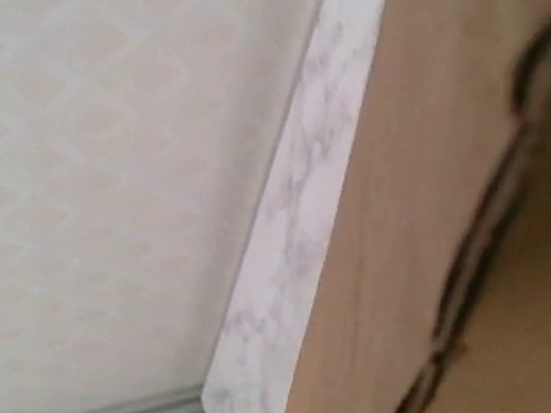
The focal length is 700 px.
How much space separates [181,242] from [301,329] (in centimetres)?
15.7

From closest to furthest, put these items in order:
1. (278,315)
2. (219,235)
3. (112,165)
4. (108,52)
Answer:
(108,52) → (112,165) → (278,315) → (219,235)

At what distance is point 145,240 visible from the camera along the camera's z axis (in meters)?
0.598

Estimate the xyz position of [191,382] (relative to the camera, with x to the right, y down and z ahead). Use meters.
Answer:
(-0.104, 0.220, 0.874)

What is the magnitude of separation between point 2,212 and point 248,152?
0.606 ft

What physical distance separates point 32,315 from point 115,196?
6.41 inches

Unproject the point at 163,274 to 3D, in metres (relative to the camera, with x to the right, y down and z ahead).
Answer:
(-0.103, 0.063, 0.651)

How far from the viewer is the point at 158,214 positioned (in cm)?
57.5

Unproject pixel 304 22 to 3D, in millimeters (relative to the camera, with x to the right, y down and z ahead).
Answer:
(20, -121, 460)

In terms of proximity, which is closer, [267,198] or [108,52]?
[108,52]

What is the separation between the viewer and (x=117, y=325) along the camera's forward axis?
0.695 metres

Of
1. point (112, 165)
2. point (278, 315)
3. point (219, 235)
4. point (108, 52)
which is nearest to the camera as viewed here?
point (108, 52)

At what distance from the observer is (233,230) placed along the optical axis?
635mm

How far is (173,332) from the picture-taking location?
2.468ft

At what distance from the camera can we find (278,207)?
523 millimetres

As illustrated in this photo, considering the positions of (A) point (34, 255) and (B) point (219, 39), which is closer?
(B) point (219, 39)

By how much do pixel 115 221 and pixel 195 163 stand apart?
0.082 meters

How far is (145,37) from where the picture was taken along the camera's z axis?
0.432m

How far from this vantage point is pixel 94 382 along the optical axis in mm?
775

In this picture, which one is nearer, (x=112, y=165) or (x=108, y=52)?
(x=108, y=52)

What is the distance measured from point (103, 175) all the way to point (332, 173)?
17.9cm

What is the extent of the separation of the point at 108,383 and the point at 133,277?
21.3 centimetres

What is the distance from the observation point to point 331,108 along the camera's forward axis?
423mm
